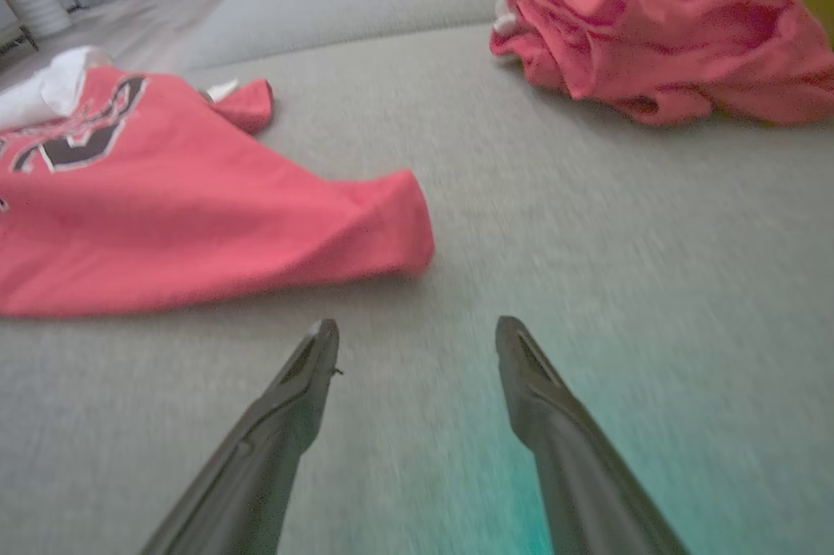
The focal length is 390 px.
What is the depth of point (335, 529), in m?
0.105
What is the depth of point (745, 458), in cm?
10.3
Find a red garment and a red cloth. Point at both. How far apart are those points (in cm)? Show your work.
Red garment: at (124, 209), depth ≈ 15.5 cm
Red cloth: at (671, 48), depth ≈ 16.9 cm
Offset across the image ≈ 24.3 cm
Depth offset = 16.9 - 15.5 = 1.4 cm
Total distance = √(offset across the image² + depth offset²) = √(24.3² + 1.4²) = 24.3 cm
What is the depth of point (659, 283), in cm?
13.6
